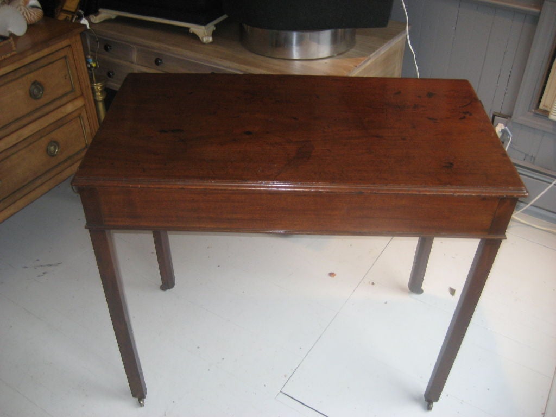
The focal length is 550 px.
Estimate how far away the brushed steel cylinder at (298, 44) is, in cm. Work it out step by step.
Edges: (240, 41), (354, 46)
Real span ≈ 32.3 cm
Apparent span = √((354 − 240)² + (46 − 41)²) = 114 px
Depth = focal length × real span / apparent span = 550 × 32.3 / 114 = 155.8 cm
